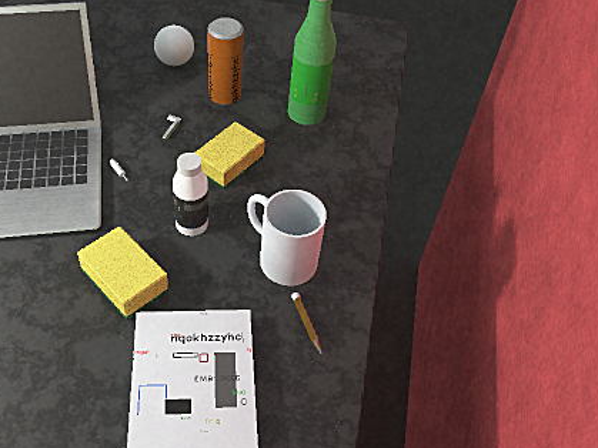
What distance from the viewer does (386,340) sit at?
1684 mm

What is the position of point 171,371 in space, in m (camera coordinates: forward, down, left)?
(0.776, 0.166, 0.144)

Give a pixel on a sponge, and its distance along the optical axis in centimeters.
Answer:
[230,154], 96.9 centimeters

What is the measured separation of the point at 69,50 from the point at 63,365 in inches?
17.69

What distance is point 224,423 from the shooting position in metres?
0.746

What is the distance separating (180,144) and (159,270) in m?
0.259

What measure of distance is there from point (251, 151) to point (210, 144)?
60mm

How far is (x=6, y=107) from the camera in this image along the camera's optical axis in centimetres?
97.4

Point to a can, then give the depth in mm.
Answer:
(224, 60), 1015 mm

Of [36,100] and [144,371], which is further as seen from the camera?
[36,100]

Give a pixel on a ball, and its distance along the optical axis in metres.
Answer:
(173, 44), 1.089 metres

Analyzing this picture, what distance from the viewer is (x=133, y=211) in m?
0.935

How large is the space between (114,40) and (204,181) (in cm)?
45.8

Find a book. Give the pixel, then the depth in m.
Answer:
[191,401], 0.757 m

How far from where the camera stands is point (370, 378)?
5.304 feet

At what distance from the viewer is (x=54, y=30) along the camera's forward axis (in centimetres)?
93.6

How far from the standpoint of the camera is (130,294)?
2.654ft

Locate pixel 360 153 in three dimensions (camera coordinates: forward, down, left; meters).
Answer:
(1.046, -0.107, -0.091)

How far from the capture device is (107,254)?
841 mm
